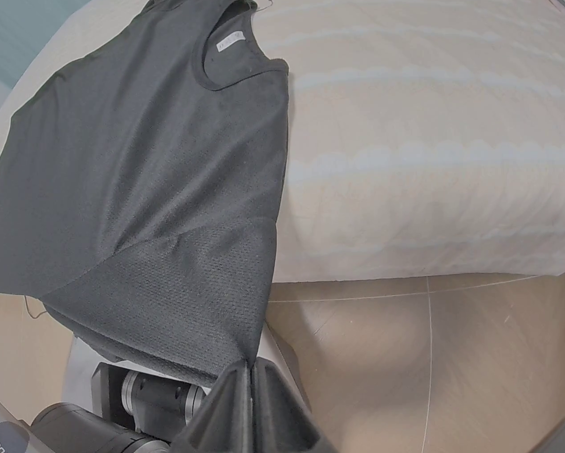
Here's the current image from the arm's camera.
So is the spot at (230, 170) further from the camera than 10 centimetres, would you say?

Yep

Say which is more distant from the camera: the spot at (372, 312) or the spot at (194, 94). Tell me briefly.

the spot at (372, 312)

How far does the camera sit from the spot at (420, 339)? Answer in centimetres. Tell me briefly.

About 45.8 centimetres from the camera.

Estimate how far the spot at (194, 94) lies from the spot at (372, 312) in the physical scene. Answer in centimetres. Tell me briefly.

It comes to 52.9 centimetres.

